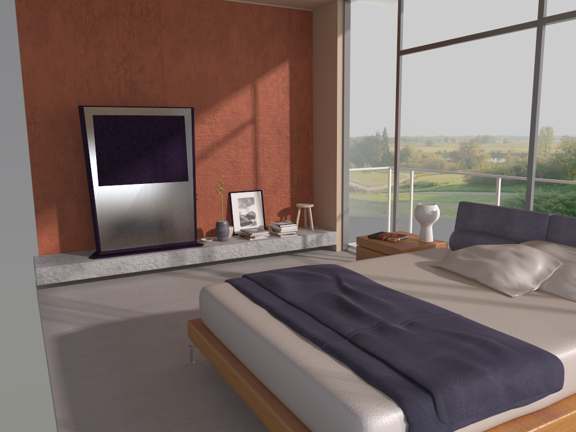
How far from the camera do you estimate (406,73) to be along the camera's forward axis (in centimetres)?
2206

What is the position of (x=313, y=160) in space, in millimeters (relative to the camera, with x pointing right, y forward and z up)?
(354, 6909, 775)

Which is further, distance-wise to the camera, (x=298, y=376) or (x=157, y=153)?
(x=157, y=153)

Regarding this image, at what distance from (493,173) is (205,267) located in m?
19.2

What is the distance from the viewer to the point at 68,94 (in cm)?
534

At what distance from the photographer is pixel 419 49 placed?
5.15 metres

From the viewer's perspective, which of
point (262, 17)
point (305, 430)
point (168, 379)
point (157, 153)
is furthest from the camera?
point (262, 17)

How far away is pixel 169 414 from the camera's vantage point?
280 cm

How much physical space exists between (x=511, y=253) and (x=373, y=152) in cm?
2002

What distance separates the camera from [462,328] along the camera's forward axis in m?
2.46

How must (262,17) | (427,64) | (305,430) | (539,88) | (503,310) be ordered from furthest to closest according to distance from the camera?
(427,64) > (262,17) > (539,88) > (503,310) > (305,430)

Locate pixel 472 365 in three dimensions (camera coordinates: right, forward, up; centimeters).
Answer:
(75, 203, -61)

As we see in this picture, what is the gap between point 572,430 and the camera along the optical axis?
7.37 ft

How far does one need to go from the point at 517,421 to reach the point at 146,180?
432cm

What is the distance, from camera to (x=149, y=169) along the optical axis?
17.8 feet

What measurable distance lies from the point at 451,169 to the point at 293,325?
69.8 ft

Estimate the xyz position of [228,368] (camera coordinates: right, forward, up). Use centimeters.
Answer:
(-33, 274, -84)

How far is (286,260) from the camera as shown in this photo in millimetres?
6191

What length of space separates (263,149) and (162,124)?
1.51 m

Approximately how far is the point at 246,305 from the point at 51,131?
3616 mm

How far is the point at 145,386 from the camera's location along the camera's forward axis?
3112 mm

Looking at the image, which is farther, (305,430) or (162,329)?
(162,329)

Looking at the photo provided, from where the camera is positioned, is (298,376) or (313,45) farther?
(313,45)
